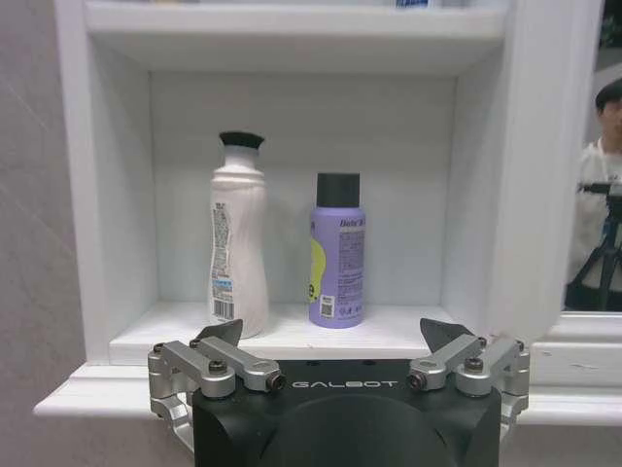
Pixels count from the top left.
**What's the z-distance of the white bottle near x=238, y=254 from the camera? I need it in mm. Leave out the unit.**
269

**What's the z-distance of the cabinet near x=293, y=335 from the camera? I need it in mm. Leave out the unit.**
289

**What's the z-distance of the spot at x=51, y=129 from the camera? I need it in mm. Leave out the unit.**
344

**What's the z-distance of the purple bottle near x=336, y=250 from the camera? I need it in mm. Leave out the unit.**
291

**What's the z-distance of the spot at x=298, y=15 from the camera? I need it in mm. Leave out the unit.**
235

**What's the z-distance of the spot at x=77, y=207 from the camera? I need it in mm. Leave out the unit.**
253

